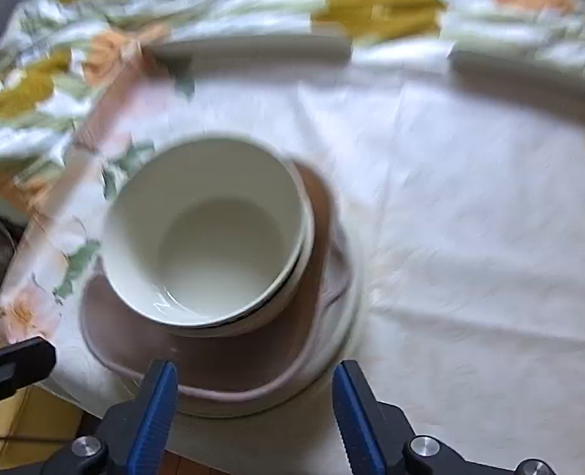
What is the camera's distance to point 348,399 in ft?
0.318

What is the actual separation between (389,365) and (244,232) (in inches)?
5.02

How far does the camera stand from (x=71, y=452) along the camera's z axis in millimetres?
65

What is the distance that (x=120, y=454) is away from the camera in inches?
2.67

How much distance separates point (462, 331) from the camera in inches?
9.58

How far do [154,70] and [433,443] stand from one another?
48.7 cm

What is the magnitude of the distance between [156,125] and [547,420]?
0.439m

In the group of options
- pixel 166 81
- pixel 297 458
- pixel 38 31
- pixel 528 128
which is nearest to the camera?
pixel 297 458

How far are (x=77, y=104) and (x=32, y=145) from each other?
0.141 m

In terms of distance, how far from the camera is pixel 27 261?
33.4cm

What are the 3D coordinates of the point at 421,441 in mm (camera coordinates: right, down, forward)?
(30, 45, 76)

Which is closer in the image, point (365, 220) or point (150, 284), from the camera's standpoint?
point (150, 284)

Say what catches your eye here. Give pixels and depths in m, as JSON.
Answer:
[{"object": "table", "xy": [506, 230], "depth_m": 0.270}]

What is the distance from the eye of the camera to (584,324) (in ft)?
0.738

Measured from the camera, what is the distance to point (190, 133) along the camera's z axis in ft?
1.221

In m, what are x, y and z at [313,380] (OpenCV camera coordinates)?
(0.014, 0.087, 0.231)

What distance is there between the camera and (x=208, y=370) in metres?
0.202

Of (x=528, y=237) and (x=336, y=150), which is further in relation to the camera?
(x=336, y=150)
